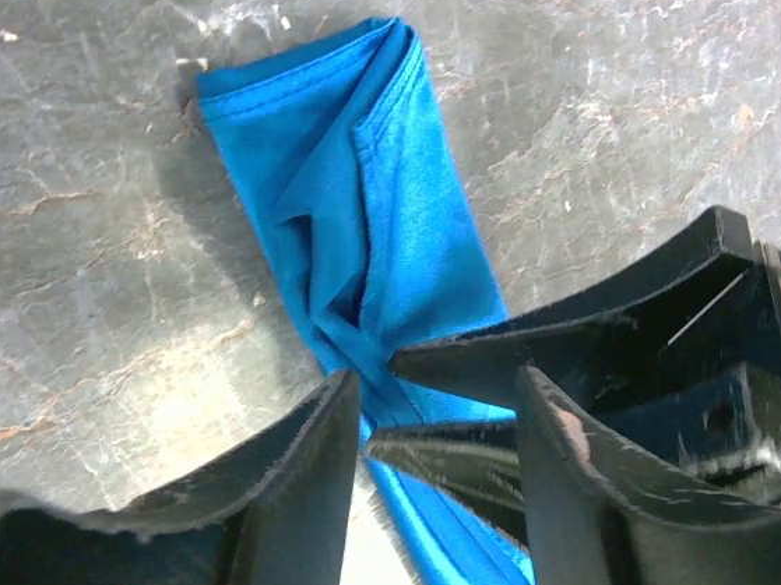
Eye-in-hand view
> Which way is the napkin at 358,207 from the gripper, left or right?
In the photo, the napkin at 358,207 is found to the left of the gripper.
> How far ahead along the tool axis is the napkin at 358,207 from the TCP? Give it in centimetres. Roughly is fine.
The gripper's remaining advance to be level with the napkin at 358,207 is 7 centimeters.
